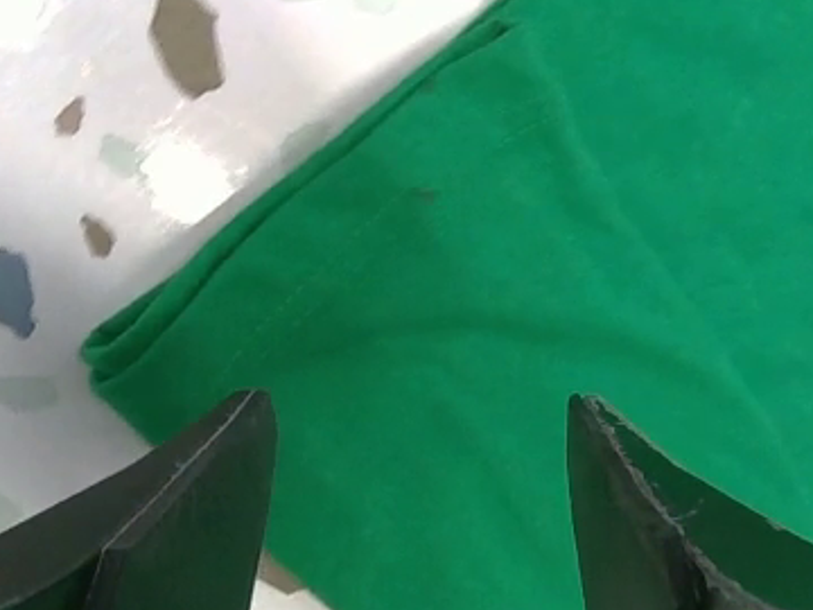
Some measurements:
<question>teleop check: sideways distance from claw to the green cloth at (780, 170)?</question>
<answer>right by 0.095 m</answer>
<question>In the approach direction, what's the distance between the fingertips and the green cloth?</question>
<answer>approximately 0.100 m</answer>
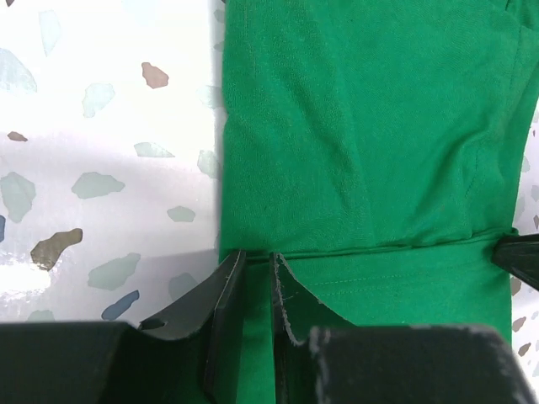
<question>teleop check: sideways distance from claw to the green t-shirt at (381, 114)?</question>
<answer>right by 0.066 m</answer>
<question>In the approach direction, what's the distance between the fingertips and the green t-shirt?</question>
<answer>approximately 0.074 m</answer>
